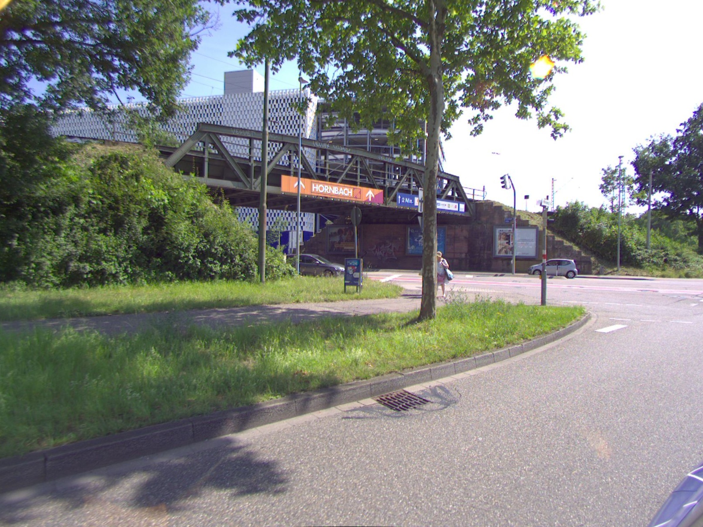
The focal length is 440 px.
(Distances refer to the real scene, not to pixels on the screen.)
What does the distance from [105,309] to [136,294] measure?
3.16 meters

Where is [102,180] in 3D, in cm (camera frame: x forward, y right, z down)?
(1602, -918, -295)

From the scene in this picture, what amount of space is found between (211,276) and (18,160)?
6582 millimetres

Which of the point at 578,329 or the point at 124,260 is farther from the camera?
the point at 124,260

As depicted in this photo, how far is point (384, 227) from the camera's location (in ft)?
143

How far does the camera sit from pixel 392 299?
13891 millimetres

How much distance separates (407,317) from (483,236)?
111 feet

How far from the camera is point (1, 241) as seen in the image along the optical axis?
12.7 meters

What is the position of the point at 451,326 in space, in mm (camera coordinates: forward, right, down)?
(7597, 1738, 1051)

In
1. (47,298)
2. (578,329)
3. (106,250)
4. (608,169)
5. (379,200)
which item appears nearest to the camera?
(578,329)

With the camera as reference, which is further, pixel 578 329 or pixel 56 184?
pixel 56 184

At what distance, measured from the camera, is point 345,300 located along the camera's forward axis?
42.8ft

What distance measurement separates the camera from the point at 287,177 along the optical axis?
28.1 m

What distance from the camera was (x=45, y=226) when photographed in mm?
13915

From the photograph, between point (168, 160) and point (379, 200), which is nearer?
point (168, 160)

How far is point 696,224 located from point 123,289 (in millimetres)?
69485

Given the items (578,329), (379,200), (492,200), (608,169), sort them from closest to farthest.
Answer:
(578,329), (379,200), (492,200), (608,169)

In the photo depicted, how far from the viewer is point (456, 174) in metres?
39.8

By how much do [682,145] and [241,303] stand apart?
66322mm

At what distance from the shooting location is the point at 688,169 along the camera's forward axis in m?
59.4

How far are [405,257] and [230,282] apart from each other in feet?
95.4

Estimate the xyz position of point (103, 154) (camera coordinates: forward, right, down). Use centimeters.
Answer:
(1741, -992, -421)

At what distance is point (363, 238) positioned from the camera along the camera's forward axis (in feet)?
144
